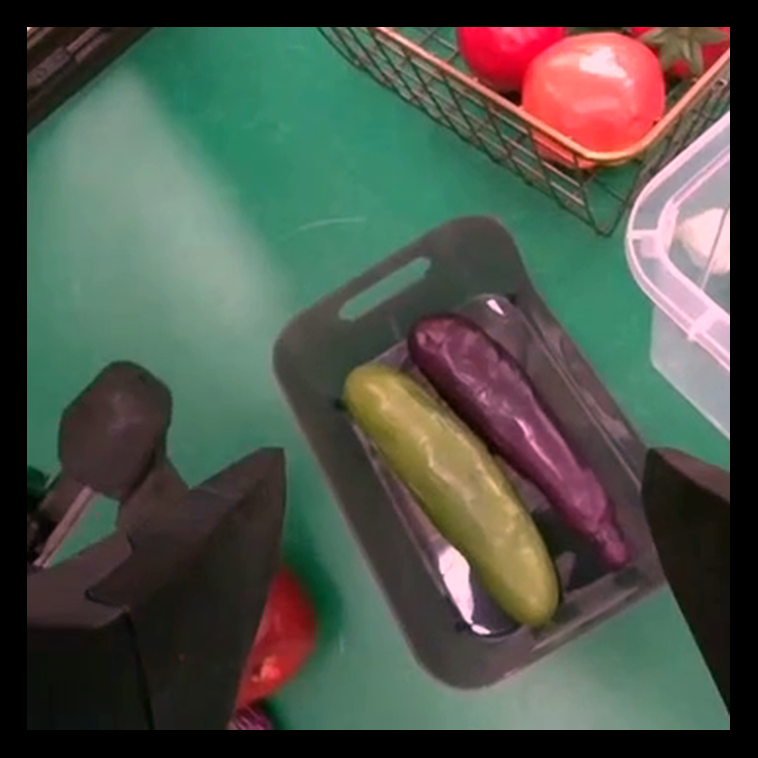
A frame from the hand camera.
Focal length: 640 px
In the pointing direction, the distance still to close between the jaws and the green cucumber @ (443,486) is 18.9 centimeters.
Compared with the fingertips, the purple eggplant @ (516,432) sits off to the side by 3.8 centimeters to the right.
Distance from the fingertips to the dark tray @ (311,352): 25.1 centimeters.
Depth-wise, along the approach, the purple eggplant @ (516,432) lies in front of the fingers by 20.7 centimeters.
